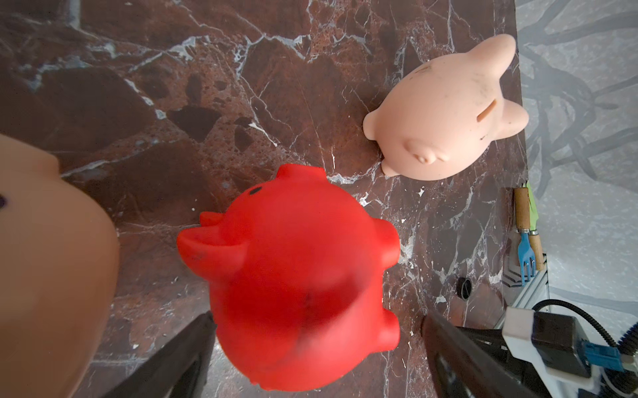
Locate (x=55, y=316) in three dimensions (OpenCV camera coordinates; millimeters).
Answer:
(-81, 34, 69)

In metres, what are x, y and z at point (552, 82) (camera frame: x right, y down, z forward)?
(0.528, -0.243, 0.501)

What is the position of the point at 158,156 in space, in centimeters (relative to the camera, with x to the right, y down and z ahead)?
(-10.5, -2.6, 14.7)

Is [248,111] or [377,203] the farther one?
[377,203]

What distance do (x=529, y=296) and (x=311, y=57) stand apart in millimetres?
702

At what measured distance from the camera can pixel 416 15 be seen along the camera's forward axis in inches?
11.28

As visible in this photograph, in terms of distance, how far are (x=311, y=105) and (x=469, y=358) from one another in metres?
0.20

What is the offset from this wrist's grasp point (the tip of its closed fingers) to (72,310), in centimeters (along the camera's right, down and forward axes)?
(-8.2, -1.5, -2.1)

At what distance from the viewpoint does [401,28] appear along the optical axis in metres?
0.27

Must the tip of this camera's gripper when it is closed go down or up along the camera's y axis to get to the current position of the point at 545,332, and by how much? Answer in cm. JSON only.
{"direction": "down", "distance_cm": 5.4}

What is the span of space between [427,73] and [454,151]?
0.218 feet

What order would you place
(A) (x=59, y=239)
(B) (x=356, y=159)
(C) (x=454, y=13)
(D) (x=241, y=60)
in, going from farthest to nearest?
1. (C) (x=454, y=13)
2. (B) (x=356, y=159)
3. (D) (x=241, y=60)
4. (A) (x=59, y=239)

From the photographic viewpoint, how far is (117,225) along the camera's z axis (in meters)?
0.14

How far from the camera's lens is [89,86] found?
12.9 cm

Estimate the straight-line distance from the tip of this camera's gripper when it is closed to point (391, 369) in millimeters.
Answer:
251

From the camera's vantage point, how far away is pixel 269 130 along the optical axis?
187mm

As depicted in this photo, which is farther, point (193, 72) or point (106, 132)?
point (193, 72)

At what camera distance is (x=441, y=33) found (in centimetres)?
31.8

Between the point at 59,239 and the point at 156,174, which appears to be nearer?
the point at 59,239

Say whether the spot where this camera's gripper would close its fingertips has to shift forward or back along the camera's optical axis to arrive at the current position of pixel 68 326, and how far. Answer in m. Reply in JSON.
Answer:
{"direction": "back", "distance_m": 0.022}

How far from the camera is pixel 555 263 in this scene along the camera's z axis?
58.8cm

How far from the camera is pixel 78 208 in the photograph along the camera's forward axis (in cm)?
8.7

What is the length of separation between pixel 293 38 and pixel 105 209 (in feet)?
0.61

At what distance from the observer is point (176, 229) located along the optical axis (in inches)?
6.05

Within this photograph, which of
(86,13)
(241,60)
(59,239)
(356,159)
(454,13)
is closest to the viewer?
(59,239)

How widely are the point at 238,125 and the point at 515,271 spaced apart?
2.050 feet

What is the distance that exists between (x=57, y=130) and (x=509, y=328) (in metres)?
0.36
